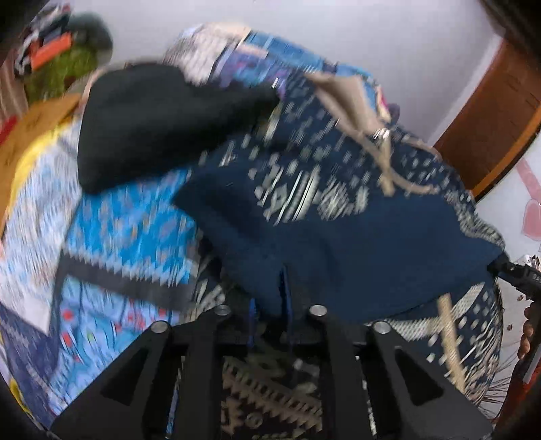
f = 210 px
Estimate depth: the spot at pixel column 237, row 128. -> Looks like 23.2 centimeters.
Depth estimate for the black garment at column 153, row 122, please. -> 18.5 centimeters.
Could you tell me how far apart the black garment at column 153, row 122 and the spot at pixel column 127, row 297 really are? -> It comes to 19.0 centimeters.
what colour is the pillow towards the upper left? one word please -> black
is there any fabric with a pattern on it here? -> yes, the bedding has a pattern on it.
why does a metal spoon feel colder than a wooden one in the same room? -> metal conducts heat away from your hand faster than wood does.
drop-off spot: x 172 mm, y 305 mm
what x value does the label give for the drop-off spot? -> 172 mm
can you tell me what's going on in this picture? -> a gripper is reaching towards a dark piece of clothing that's lying on a bed with patterned bedding and a pillow.
